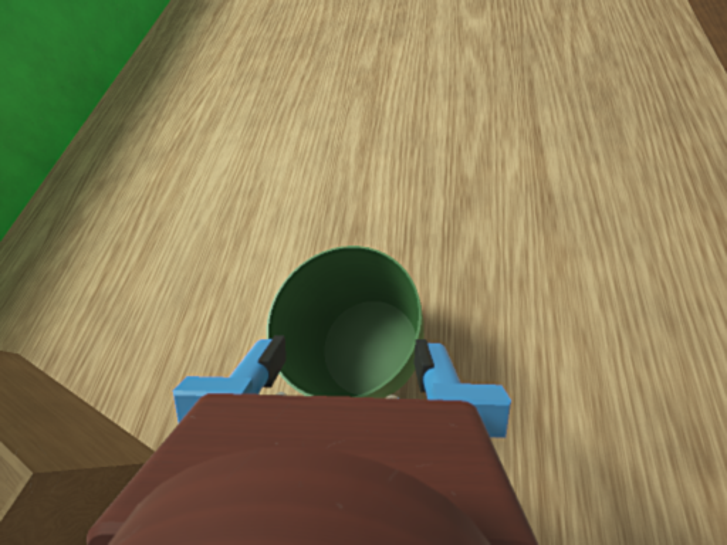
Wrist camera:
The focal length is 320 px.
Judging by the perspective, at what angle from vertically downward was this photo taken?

30 deg

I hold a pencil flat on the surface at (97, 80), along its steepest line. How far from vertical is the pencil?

0 deg

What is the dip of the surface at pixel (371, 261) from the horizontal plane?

88 deg

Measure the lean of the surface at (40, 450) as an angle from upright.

0 deg

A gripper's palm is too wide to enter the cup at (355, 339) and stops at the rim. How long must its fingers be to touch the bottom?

75 millimeters

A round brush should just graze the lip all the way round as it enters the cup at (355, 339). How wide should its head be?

93 millimeters

